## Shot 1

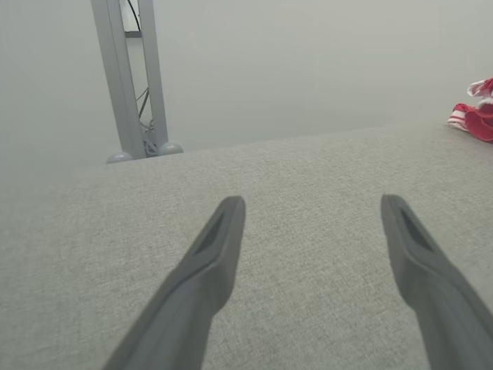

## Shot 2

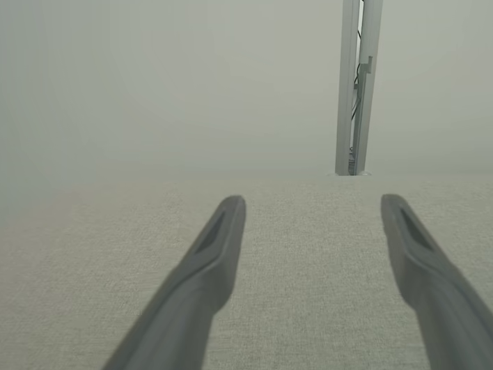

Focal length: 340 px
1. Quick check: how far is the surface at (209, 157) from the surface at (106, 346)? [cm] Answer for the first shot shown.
The vector from the surface at (209, 157) to the surface at (106, 346) has a length of 18.1 cm.
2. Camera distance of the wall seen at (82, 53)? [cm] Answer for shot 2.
The camera is separated from the wall seen at (82, 53) by 69.0 cm.
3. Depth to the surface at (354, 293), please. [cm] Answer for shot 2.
The surface at (354, 293) sits 27.5 cm from the camera.
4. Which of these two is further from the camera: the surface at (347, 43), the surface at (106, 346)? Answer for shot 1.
Comparing how far the surface at (347, 43) and the surface at (106, 346) are from the camera, the farther is the surface at (347, 43).
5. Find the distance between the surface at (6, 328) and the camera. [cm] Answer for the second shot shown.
The camera's distance to the surface at (6, 328) comes out to 29.8 cm.
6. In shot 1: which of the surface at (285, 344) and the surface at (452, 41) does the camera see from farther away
Of the surface at (285, 344) and the surface at (452, 41), the more distant from the viewpoint is the surface at (452, 41).
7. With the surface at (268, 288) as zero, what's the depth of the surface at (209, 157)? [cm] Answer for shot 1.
Subtracting the depth of the surface at (268, 288) from that of the surface at (209, 157) gives 13.7 cm.
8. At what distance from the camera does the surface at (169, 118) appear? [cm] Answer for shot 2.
The range from the camera to the surface at (169, 118) is 75.0 cm.
